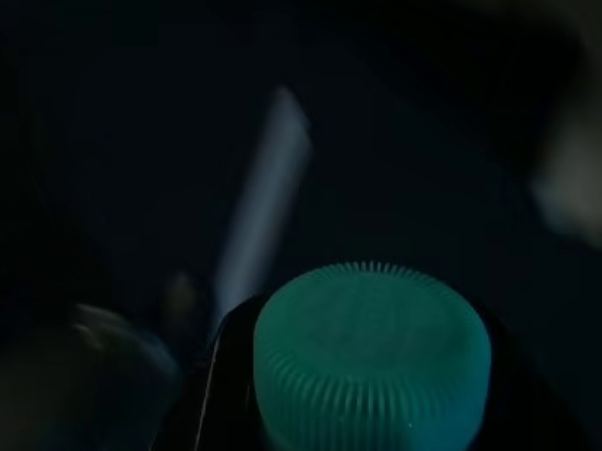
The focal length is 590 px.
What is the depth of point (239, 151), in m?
0.665
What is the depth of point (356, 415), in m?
0.060
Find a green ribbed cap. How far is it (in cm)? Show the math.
Pixel: (372, 355)
Edge pixels: (255, 378), (487, 378)
Span in pixels = 487 - 255 = 232 px
Actual span: about 2.6 cm
Depth = focal length * actual span / span in pixels = 590 * 2.6 / 232 = 6.6 cm
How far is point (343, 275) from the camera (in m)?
0.077
